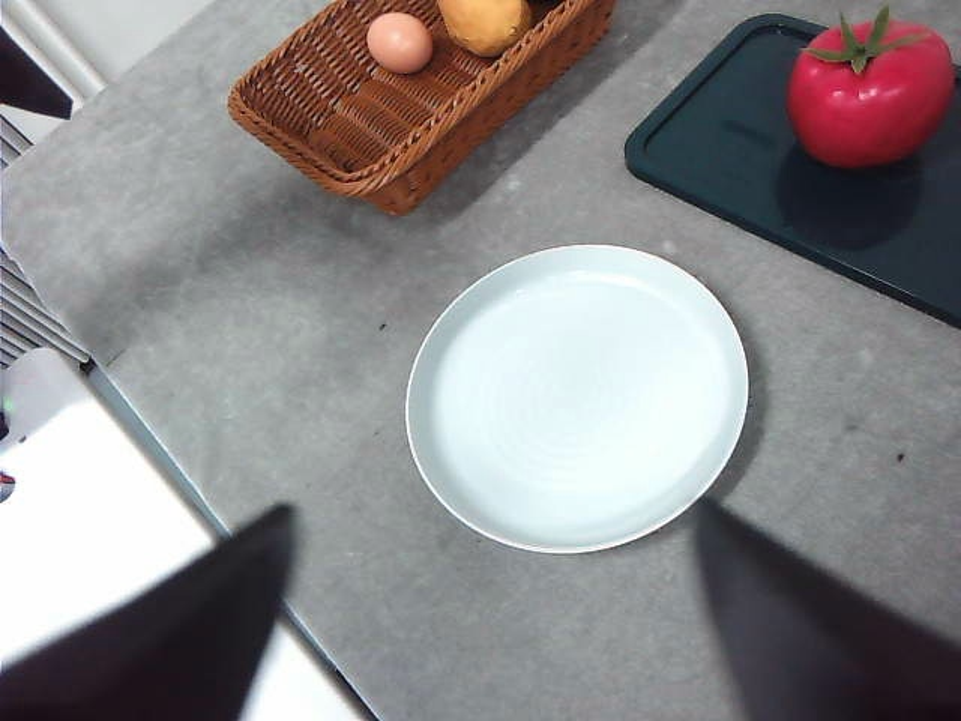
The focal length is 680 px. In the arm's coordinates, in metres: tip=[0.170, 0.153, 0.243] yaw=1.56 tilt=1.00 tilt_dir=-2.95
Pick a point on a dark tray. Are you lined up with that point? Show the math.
Dark tray: pixel (715, 143)
Spot straight below the gripper: (645, 700)
Gap right in the picture ≈ 0.087 m
Gap up in the picture ≈ 0.318 m
Picture right, in the arm's axes = (cos(yaw), sin(yaw)) = (cos(1.56), sin(1.56)) = (0.011, 1.000)
Picture up, in the arm's axes = (-sin(yaw), cos(yaw)) = (-1.000, 0.011)
Move = gap right × picture right + gap up × picture up = 0.087 × (0.011, 1.000) + 0.318 × (-1.000, 0.011) = (-0.317, 0.090) m
Goal = tip + move = (0.170, 0.153) + (-0.317, 0.090) = (-0.147, 0.243) m
Distance to move = √((-0.317)² + 0.090²) = 0.330 m
Lined up (within 0.02 m)? 0.330 ≥ 0.02, so no
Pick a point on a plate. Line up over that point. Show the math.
Plate: pixel (578, 383)
Spot straight below the gripper: (645, 700)
Gap right in the picture ≈ -0.016 m
Gap up in the picture ≈ 0.159 m
Picture right, in the arm's axes = (cos(yaw), sin(yaw)) = (cos(1.56), sin(1.56)) = (0.011, 1.000)
Picture up, in the arm's axes = (-sin(yaw), cos(yaw)) = (-1.000, 0.011)
Move = gap right × picture right + gap up × picture up = -0.016 × (0.011, 1.000) + 0.159 × (-1.000, 0.011) = (-0.159, -0.014) m
Goal = tip + move = (0.170, 0.153) + (-0.159, -0.014) = (0.011, 0.139) m
Distance to move = √((-0.159)² + (-0.014)²) = 0.160 m
Lined up before the move (within 0.02 m)? 0.160 ≥ 0.02, so no
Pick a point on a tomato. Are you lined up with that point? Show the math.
Tomato: pixel (873, 83)
Spot straight below the gripper: (645, 700)
Gap right in the picture ≈ 0.158 m
Gap up in the picture ≈ 0.270 m
Picture right, in the arm's axes = (cos(yaw), sin(yaw)) = (cos(1.56), sin(1.56)) = (0.011, 1.000)
Picture up, in the arm's axes = (-sin(yaw), cos(yaw)) = (-1.000, 0.011)
Move = gap right × picture right + gap up × picture up = 0.158 × (0.011, 1.000) + 0.270 × (-1.000, 0.011) = (-0.268, 0.161) m
Goal = tip + move = (0.170, 0.153) + (-0.268, 0.161) = (-0.098, 0.314) m
Distance to move = √((-0.268)² + 0.161²) = 0.313 m
Lined up (within 0.02 m)? 0.313 ≥ 0.02, so no
